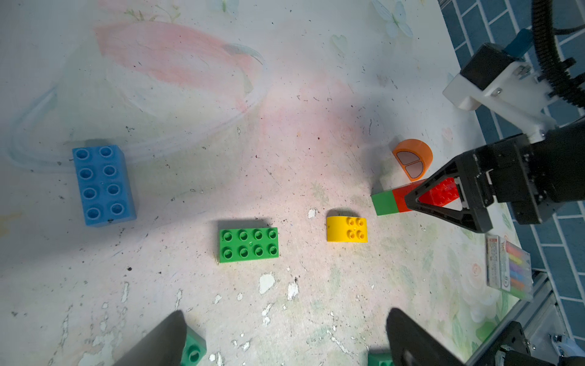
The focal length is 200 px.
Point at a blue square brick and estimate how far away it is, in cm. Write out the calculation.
Location: (100, 163)
Endpoints: (96, 147), (111, 223)
Apparent size = √((111 − 96)² + (223 − 147)²) = 77 px
Actual size ≈ 6.3 cm
Depth = focal length × actual size / apparent size = 200 × 6.3 / 77 = 16.4 cm
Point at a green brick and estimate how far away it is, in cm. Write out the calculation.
Location: (244, 244)
Endpoints: (219, 246), (278, 242)
Apparent size = √((278 − 219)² + (246 − 242)²) = 59 px
Actual size ≈ 6.2 cm
Depth = focal length × actual size / apparent size = 200 × 6.2 / 59 = 21.0 cm
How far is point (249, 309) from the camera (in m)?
0.23
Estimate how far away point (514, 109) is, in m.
0.18
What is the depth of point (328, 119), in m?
0.32
